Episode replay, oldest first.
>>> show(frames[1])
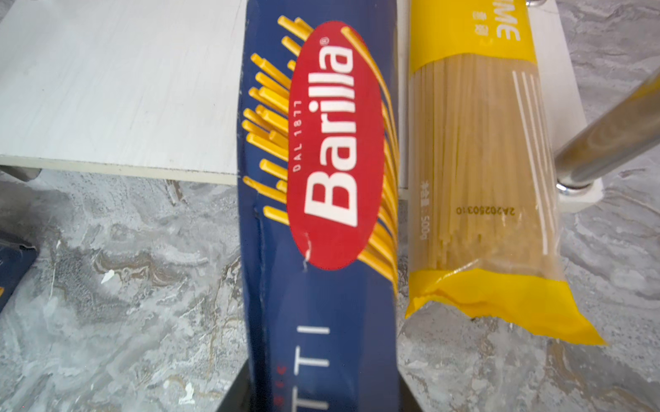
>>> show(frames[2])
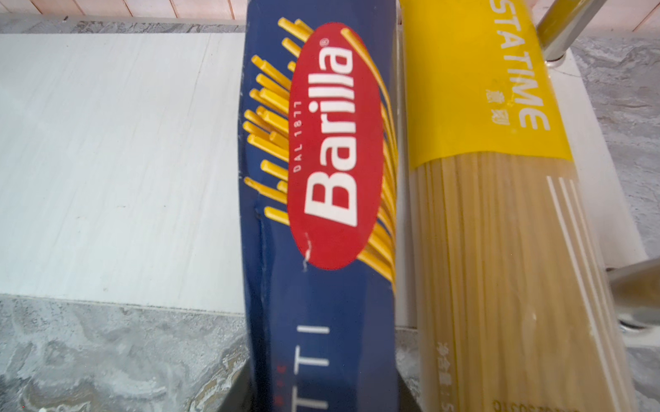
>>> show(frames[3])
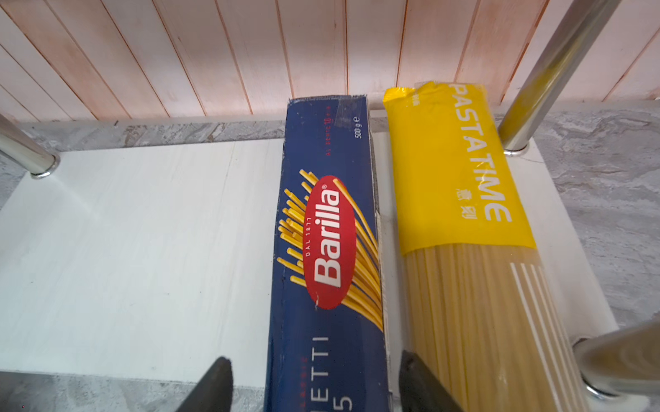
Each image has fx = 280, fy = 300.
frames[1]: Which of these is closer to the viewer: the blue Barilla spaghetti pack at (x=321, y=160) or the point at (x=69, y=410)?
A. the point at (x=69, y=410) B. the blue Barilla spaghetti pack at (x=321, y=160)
B. the blue Barilla spaghetti pack at (x=321, y=160)
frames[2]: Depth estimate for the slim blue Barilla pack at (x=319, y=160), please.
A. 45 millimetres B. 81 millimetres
B. 81 millimetres
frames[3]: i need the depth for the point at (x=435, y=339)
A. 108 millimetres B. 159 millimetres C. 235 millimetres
B. 159 millimetres
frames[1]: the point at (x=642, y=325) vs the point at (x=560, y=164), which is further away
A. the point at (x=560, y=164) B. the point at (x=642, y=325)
B. the point at (x=642, y=325)
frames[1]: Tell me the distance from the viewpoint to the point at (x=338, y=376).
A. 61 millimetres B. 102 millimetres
A. 61 millimetres
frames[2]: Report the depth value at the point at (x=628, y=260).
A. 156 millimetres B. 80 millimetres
A. 156 millimetres
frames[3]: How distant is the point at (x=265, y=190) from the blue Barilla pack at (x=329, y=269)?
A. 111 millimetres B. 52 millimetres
A. 111 millimetres
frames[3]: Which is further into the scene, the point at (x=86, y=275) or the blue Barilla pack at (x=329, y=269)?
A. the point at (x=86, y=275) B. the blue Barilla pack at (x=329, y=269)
A. the point at (x=86, y=275)
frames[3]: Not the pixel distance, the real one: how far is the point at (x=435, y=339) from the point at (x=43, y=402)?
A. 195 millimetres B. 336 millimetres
B. 336 millimetres
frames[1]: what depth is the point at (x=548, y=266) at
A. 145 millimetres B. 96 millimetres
A. 145 millimetres
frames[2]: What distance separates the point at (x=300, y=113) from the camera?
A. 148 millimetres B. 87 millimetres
B. 87 millimetres
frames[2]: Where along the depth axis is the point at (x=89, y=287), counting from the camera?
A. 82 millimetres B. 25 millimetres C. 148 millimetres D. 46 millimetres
C. 148 millimetres
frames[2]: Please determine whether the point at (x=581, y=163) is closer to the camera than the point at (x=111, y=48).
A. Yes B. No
A. Yes
